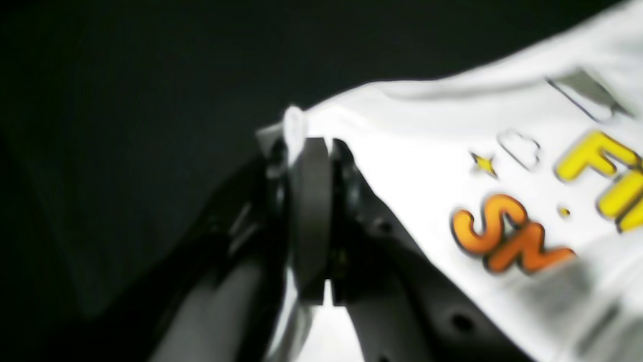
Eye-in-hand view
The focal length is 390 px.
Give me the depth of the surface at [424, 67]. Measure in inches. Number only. 14.1
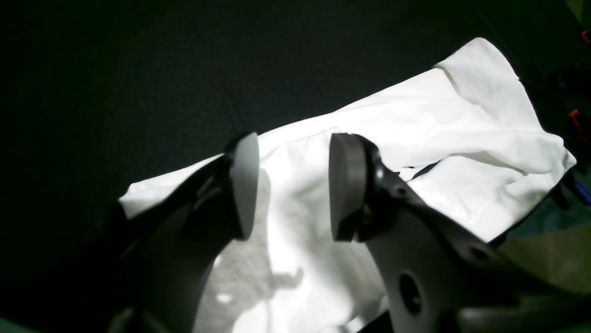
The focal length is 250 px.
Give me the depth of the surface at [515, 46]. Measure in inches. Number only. 16.1
